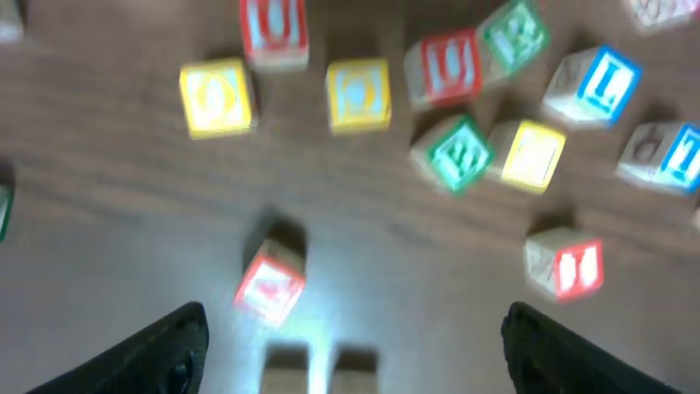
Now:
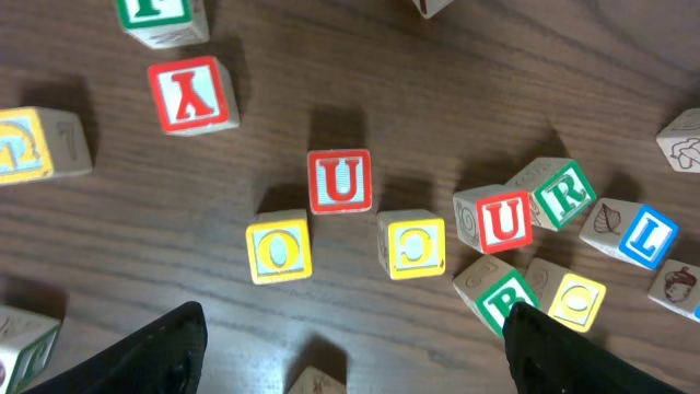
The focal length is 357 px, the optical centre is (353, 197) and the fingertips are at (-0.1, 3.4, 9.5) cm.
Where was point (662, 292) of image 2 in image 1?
[630, 156]
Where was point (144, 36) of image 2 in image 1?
out of view
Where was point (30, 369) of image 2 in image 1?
out of view
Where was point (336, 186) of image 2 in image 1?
[269, 26]
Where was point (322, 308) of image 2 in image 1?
[272, 175]
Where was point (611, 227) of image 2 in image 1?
[571, 76]
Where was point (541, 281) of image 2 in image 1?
[501, 141]
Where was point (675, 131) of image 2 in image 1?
out of view
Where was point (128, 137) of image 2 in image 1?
out of view
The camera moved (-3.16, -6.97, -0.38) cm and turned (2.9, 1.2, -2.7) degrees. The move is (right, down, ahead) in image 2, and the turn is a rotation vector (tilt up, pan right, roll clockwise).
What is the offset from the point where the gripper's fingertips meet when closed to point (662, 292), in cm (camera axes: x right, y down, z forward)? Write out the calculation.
Match in image 1: (630, 156)
Lens distortion: small
With the camera's turn undone = (630, 156) rotated by (-2.9, -1.2, 2.7) degrees = (618, 187)
Parallax in y = 187 - 292 = -105 px
Pixels from centre = 187 - 197 = -10 px
Depth = (focal length * move down - pixels from centre * move ahead) / parallax = (357 * (-6.97) - (-10) * (-0.38)) / (-105) = (-2488.29 - 3.8) / (-105) = -2492.09 / (-105) = 23.7 cm
Right of the camera: about 20.8 cm
Down from the camera: about 6.4 cm
From the fingertips = (right, down, depth) - fingertips = (20.8, 6.4, 23.7) - (-0.1, 3.4, 9.5) = (20.9, 3.0, 14.2) cm
Is that point where the fingertips would close? no
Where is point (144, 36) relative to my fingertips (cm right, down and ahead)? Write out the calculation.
Match in image 1: out of view, so can't triangulate
Estimated depth: about 16.2 cm
Right of the camera = (x - centre x) * depth / focal length = (144 - 353) * 16.2 / 357 = -9.5 cm
Down from the camera = (y - centre y) * depth / focal length = (36 - 197) * 16.2 / 357 = -7.3 cm
From the fingertips = (right, down, depth) - fingertips = (-9.5, -7.3, 16.2) - (-0.1, 3.4, 9.5) = (-9.4, -10.7, 6.7) cm
Is that point where the fingertips would close? no
